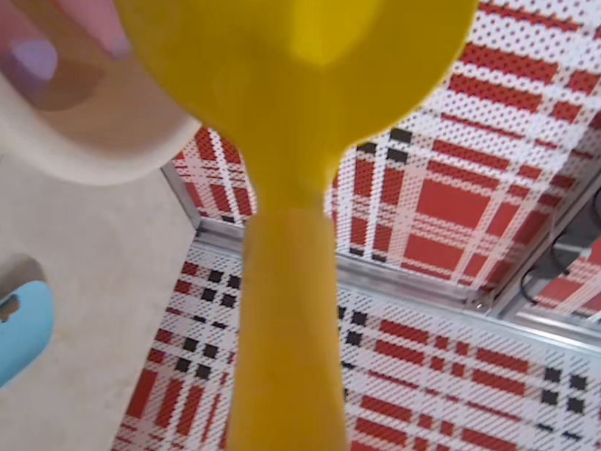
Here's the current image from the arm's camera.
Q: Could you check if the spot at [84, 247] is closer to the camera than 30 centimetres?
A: Nope
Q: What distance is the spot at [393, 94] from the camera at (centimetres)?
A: Approx. 10.1 centimetres
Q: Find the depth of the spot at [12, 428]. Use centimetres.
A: Approx. 42.6 centimetres
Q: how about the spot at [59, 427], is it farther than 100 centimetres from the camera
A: Nope
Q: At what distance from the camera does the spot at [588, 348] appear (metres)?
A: Approx. 0.684 metres
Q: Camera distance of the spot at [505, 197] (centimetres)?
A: Approx. 52.1 centimetres
